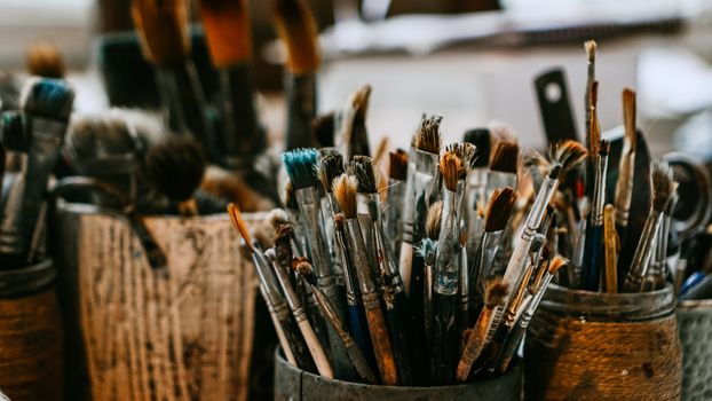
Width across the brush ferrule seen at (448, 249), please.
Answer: Looks like 9 mm.
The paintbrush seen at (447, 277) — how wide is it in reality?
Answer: I'd estimate 11 mm.
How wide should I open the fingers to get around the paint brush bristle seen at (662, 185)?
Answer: 10 mm wide.
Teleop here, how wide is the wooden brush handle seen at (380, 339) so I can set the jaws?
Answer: I'd say 8 mm.
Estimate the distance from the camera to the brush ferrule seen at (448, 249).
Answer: Maybe 507 mm.
